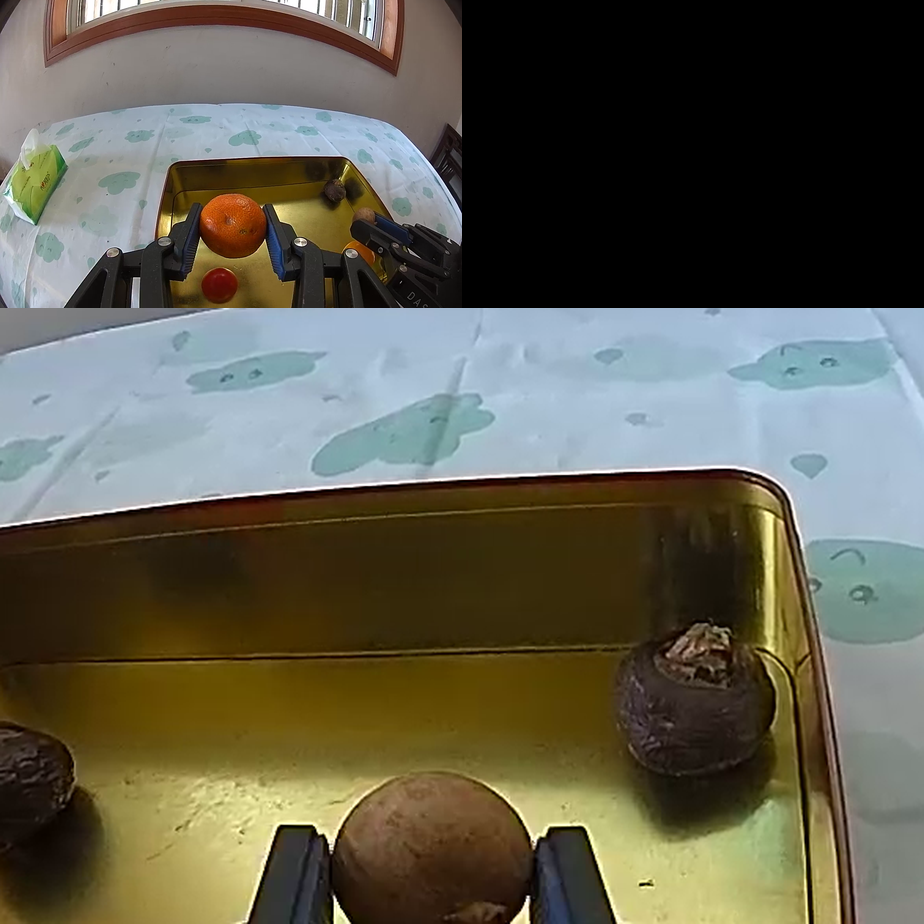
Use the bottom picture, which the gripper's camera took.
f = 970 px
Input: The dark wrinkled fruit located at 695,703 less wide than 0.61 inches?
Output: Nope.
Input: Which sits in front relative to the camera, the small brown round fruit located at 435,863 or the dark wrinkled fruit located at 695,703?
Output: small brown round fruit
